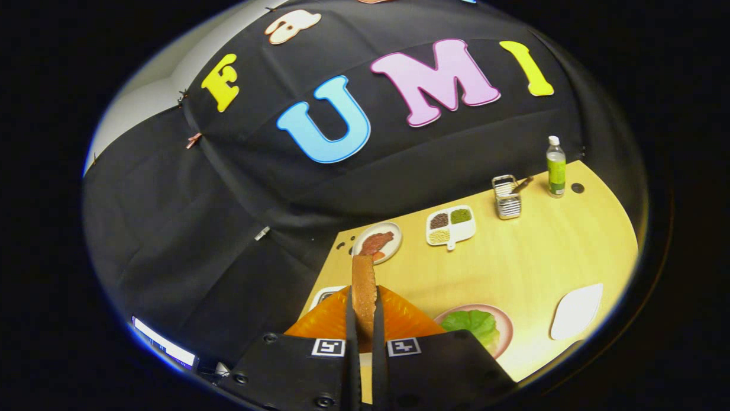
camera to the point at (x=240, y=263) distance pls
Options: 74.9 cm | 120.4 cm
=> 74.9 cm
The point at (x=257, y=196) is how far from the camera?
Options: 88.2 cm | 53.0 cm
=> 88.2 cm
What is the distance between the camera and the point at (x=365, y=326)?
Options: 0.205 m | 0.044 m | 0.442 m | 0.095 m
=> 0.095 m
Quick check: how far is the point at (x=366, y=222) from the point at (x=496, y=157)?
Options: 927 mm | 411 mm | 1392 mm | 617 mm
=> 617 mm
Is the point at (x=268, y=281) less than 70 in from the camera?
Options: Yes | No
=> Yes
